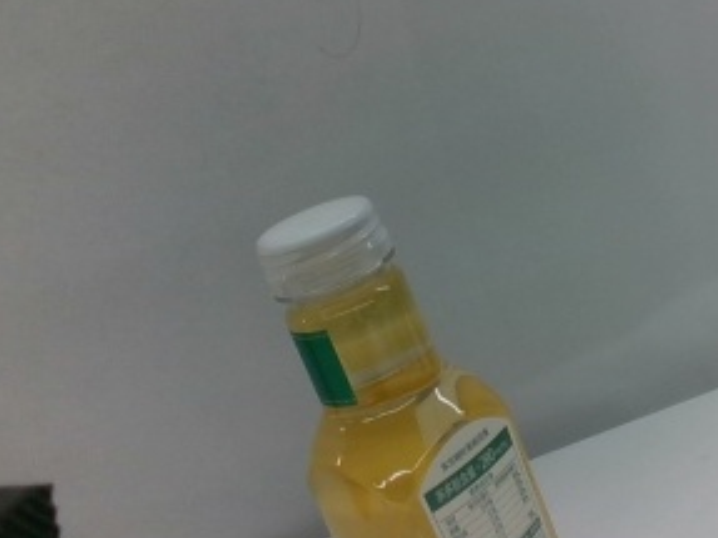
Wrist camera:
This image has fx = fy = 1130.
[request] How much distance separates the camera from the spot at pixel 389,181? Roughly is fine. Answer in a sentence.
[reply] The range from the camera to the spot at pixel 389,181 is 573 millimeters.
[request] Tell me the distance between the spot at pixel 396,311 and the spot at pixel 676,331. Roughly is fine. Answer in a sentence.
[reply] From the spot at pixel 396,311 to the spot at pixel 676,331 it is 313 millimeters.
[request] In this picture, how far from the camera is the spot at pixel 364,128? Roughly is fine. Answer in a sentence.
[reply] The camera's distance to the spot at pixel 364,128 comes out to 564 millimeters.
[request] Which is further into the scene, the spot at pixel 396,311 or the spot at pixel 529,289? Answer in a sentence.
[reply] Of the spot at pixel 396,311 and the spot at pixel 529,289, the camera is farther from the spot at pixel 529,289.
